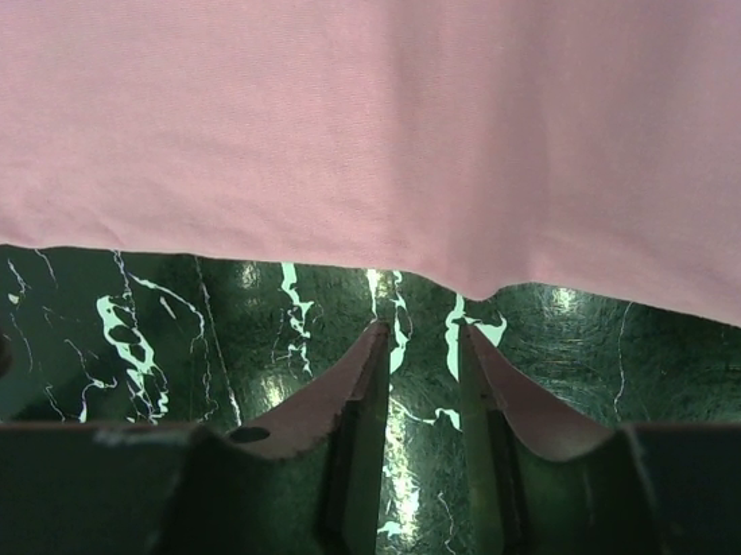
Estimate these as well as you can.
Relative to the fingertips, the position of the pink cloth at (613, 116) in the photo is higher.
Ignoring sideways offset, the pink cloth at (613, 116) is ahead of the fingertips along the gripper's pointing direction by 5 centimeters.
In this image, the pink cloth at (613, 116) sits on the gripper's right.
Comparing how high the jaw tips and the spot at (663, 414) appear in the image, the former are higher.
